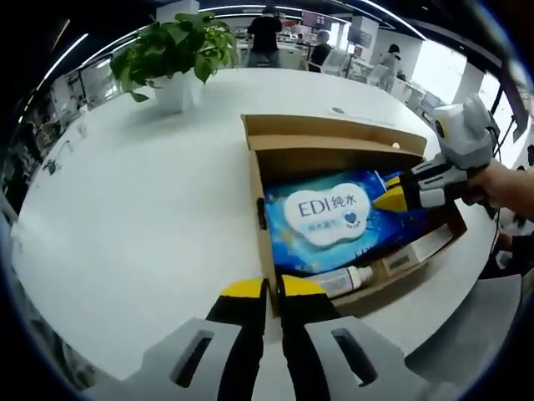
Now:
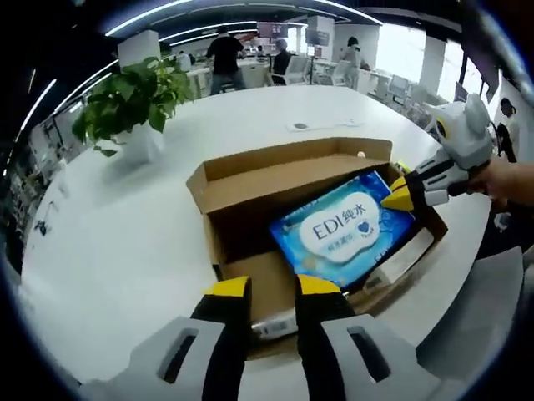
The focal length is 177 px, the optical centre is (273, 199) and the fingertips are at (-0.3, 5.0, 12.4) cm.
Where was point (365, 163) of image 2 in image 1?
[400, 151]
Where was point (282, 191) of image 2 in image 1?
[325, 149]
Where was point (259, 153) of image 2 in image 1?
[302, 120]
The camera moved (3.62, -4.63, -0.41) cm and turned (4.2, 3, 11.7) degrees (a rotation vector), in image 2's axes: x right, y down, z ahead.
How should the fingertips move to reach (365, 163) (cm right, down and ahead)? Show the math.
Same point in image 1: (400, 151)
Lens distortion: too large to triangulate
Depth ≈ 25.6 cm
Right of the camera ≈ 15.0 cm
Down from the camera ≈ -5.9 cm
From the fingertips = (right, down, depth) − fingertips = (15.0, -5.9, 25.6) − (-0.3, 5.0, 12.4) = (15.3, -10.9, 13.2) cm
Would the fingertips close on that exact spot? no
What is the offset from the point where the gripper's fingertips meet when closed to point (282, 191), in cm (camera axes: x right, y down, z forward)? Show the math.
Same point in image 1: (325, 149)
Lens distortion: too large to triangulate
Depth ≈ 20.4 cm
Right of the camera = (x − centre x) × depth ÷ focal length = (282 − 273) × 20.4 ÷ 177 = 1.0 cm
Down from the camera = (y − centre y) × depth ÷ focal length = (191 − 199) × 20.4 ÷ 177 = -0.9 cm
From the fingertips = (right, down, depth) − fingertips = (1.0, -0.9, 20.4) − (-0.3, 5.0, 12.4) = (1.3, -5.9, 8.0) cm
Would the fingertips close on that exact spot? no
